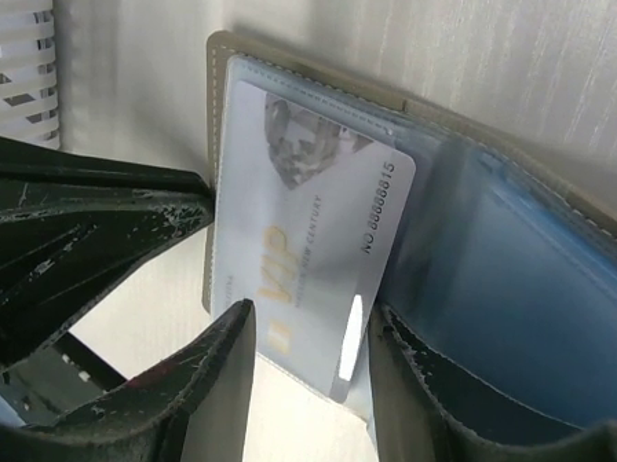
**Question:** What's farther from the viewpoint: the spot at pixel (433, 403) or the white slotted rail @ (2, 14)?
**Answer:** That would be the white slotted rail @ (2, 14).

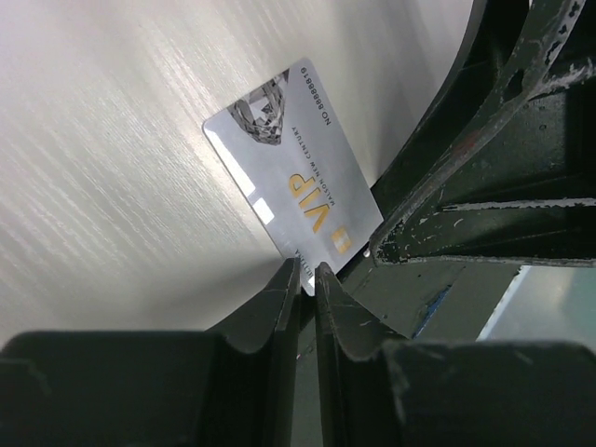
**Question:** What's farther from the viewpoint: the spot at pixel (305, 317) or the spot at pixel (451, 165)?
**Answer:** That would be the spot at pixel (305, 317).

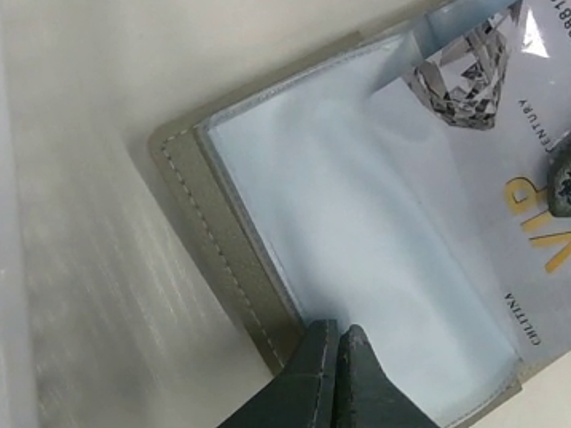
**Question:** What's farther from the viewpoint: the pale credit card @ (539, 219) or the spot at pixel (318, 369)?
**Answer:** That would be the pale credit card @ (539, 219).

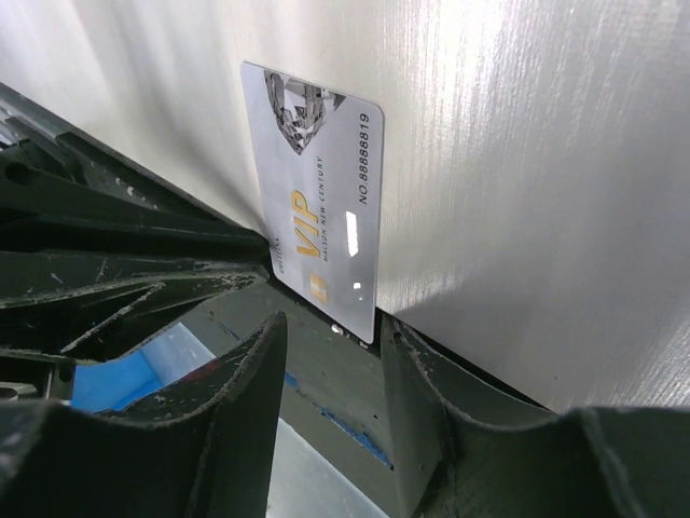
**Question:** What's farther from the viewpoint: the spot at pixel (573, 158) or the spot at pixel (2, 341)?
**Answer:** That would be the spot at pixel (2, 341).

